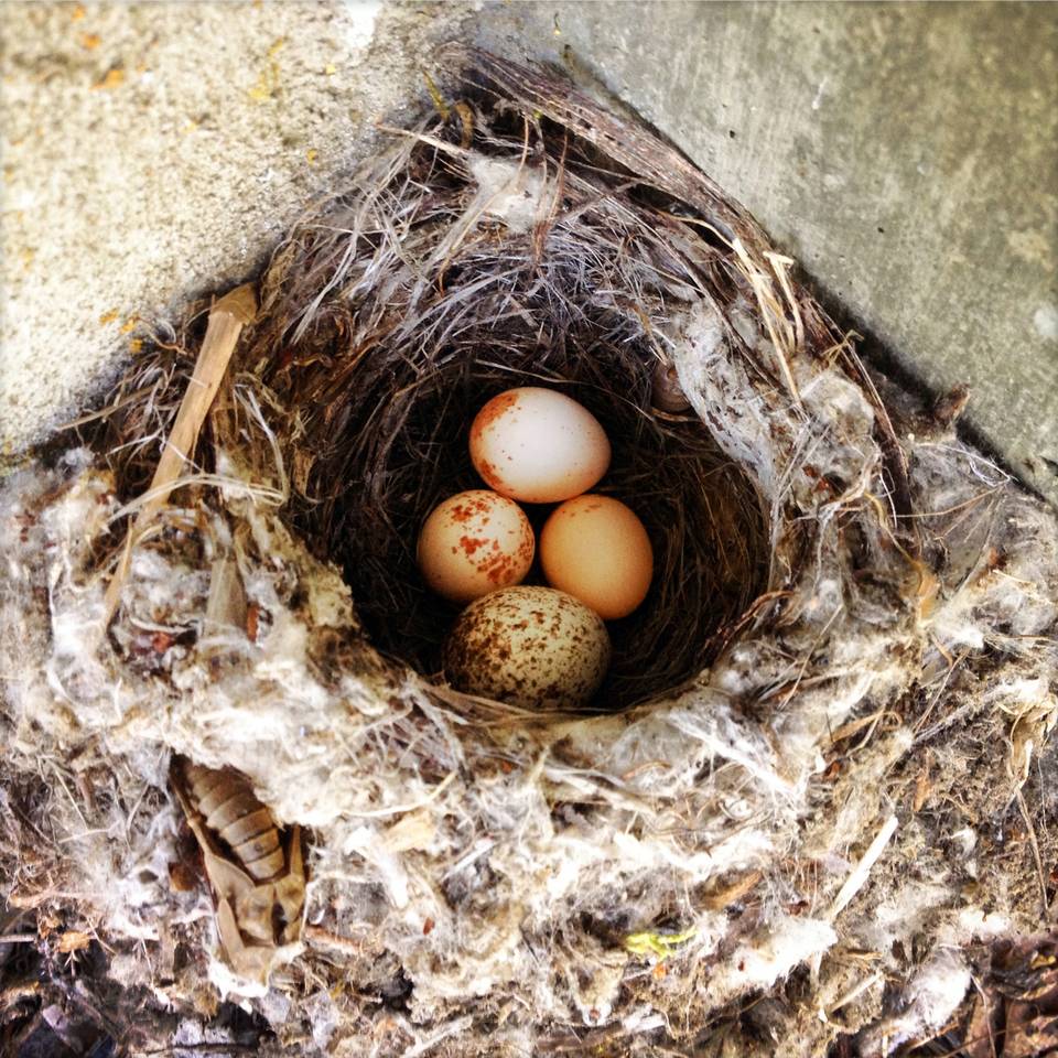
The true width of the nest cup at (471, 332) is 58 mm.
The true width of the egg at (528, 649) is 15 mm.
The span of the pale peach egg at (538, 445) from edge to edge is 16 mm.
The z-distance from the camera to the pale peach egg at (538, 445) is 193 mm.
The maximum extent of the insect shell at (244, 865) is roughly 24 mm.
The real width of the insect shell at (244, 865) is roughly 11 mm.
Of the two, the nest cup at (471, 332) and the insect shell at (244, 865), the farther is the nest cup.
